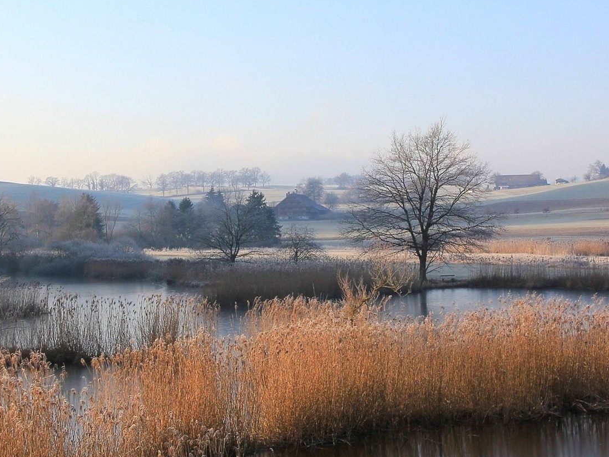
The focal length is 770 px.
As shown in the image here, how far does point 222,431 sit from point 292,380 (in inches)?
42.8

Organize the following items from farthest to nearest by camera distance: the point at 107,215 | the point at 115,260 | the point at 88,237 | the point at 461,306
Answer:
the point at 107,215
the point at 88,237
the point at 115,260
the point at 461,306

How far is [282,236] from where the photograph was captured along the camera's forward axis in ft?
193

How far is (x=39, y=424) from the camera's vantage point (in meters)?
5.75

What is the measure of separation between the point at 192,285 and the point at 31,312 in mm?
11115

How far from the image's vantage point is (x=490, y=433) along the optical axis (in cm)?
972

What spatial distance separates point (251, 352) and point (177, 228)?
5571 centimetres

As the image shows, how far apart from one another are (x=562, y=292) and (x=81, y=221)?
1507 inches

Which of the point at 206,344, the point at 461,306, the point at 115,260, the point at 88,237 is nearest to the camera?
the point at 206,344

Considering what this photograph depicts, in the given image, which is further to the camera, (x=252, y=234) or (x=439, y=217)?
(x=252, y=234)

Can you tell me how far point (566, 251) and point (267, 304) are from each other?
108 ft

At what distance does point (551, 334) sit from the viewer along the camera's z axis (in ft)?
34.9

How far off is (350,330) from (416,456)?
1.73m

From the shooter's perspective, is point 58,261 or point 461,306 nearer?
point 461,306

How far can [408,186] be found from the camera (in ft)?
105

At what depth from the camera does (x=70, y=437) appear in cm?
654

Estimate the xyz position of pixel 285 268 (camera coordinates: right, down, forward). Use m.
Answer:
(-0.76, 1.52, 29.78)

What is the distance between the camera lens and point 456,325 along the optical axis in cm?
1082

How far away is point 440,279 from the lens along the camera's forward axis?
32.0m

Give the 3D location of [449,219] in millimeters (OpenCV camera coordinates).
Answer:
(6197, -377, 33720)

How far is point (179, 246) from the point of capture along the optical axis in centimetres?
6314

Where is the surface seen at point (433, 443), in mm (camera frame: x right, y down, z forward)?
(1530, 2561, 9278)

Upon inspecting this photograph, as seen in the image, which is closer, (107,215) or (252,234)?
(252,234)
